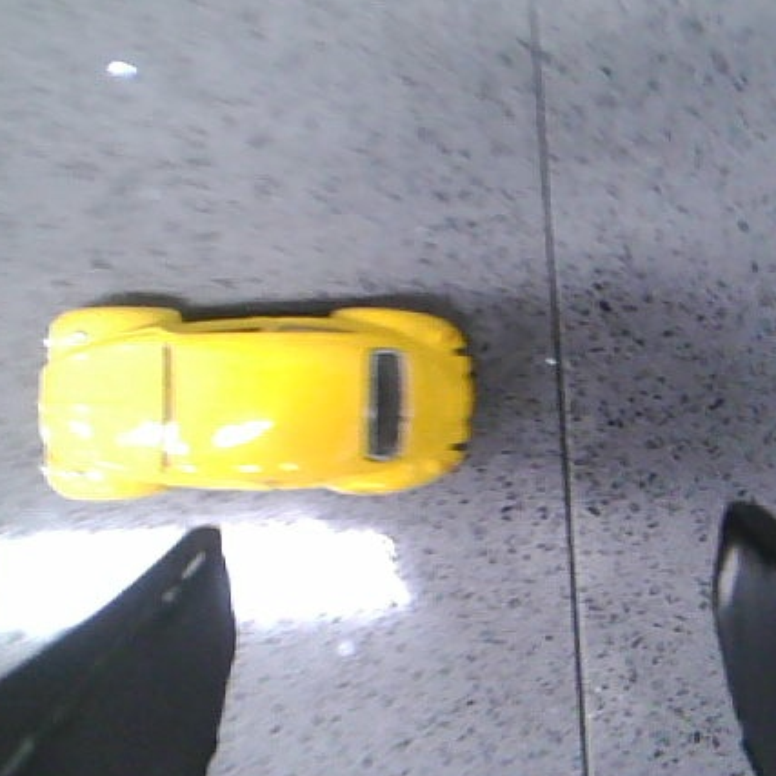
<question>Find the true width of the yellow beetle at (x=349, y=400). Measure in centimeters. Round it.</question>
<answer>Around 4 centimeters</answer>
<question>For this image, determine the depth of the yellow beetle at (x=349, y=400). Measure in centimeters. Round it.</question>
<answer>Around 21 centimeters</answer>
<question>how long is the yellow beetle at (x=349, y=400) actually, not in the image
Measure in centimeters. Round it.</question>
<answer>Around 10 centimeters</answer>
